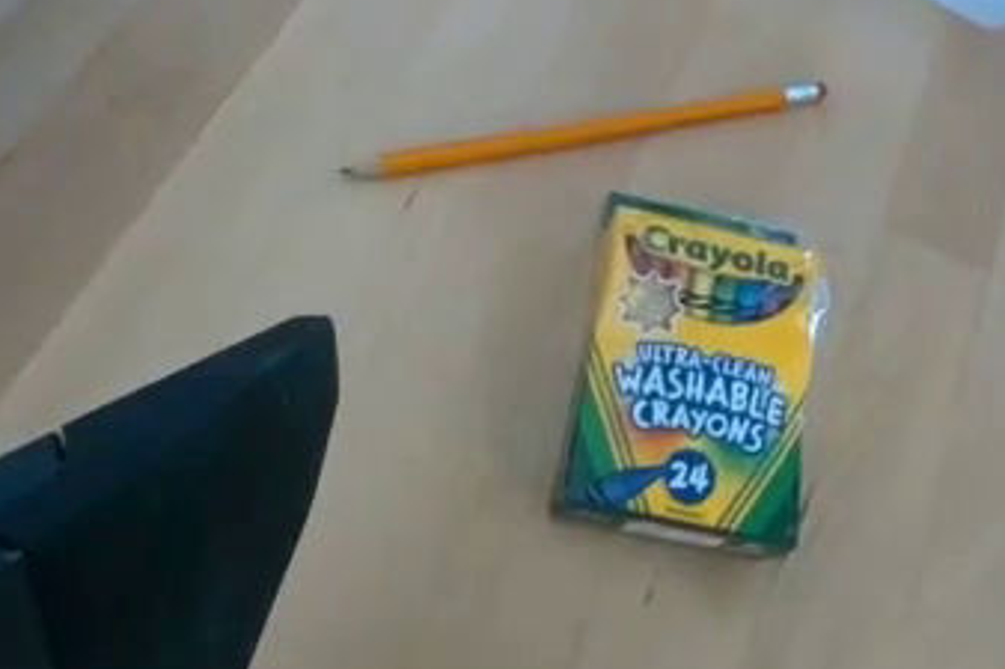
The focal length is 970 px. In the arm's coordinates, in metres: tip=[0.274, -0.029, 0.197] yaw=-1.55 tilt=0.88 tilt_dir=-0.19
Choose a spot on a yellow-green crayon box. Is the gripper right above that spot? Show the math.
Yellow-green crayon box: at (712, 292)
Where the gripper would land: (472, 601)
Error right in the image ≈ 0.068 m
Error up in the image ≈ 0.091 m
Image right, in the arm's axes = (cos(yaw), sin(yaw)) = (cos(-1.55), sin(-1.55)) = (0.021, -1.000)
Image up, in the arm's axes = (-sin(yaw), cos(yaw)) = (1.000, 0.021)
Move = error right · image right + error up · image up = 0.068 · (0.021, -1.000) + 0.091 · (1.000, 0.021) = (0.092, -0.066) m
Target = tip + move = (0.274, -0.029) + (0.092, -0.066) = (0.366, -0.095) m
Distance to move = √(0.092² + (-0.066)²) = 0.113 m
Lined up (within 0.02 m)? 0.113 ≥ 0.02, so no
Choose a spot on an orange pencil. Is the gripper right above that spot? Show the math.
Orange pencil: at (447, 156)
Where the gripper would land: (472, 601)
Error right in the image ≈ -0.018 m
Error up in the image ≈ 0.146 m
Image right, in the arm's axes = (cos(yaw), sin(yaw)) = (cos(-1.55), sin(-1.55)) = (0.021, -1.000)
Image up, in the arm's axes = (-sin(yaw), cos(yaw)) = (1.000, 0.021)
Move = error right · image right + error up · image up = -0.018 · (0.021, -1.000) + 0.146 · (1.000, 0.021) = (0.146, 0.021) m
Target = tip + move = (0.274, -0.029) + (0.146, 0.021) = (0.420, -0.008) m
Distance to move = √(0.146² + 0.021²) = 0.148 m
Lined up (within 0.02 m)? 0.148 ≥ 0.02, so no
